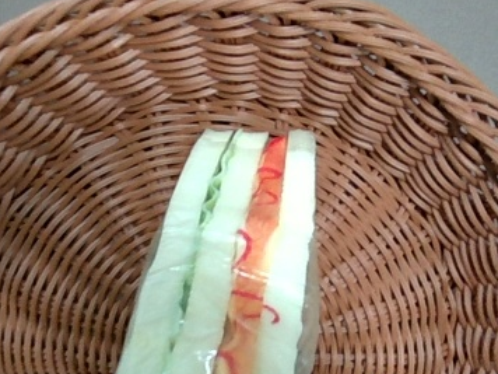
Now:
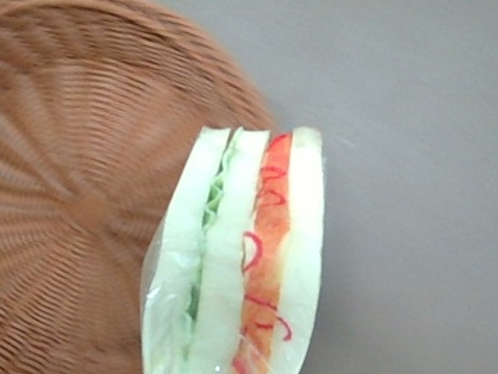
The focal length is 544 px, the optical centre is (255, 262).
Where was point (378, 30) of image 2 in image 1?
out of view
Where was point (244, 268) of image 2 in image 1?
moved
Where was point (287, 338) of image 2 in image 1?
moved
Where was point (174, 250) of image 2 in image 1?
moved
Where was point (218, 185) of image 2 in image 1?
moved
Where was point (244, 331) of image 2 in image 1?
moved
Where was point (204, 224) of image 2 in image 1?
moved
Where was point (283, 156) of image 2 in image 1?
moved
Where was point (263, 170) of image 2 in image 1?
moved
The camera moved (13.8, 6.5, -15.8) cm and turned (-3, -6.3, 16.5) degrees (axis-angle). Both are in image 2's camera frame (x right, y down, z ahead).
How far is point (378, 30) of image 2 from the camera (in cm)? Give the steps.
Same point in image 1: out of view, so can't triangulate
Estimated depth ≈ 38.6 cm
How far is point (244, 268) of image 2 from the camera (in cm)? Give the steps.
Same point in image 1: it moved, so can't triangulate
Estimated depth ≈ 14.8 cm
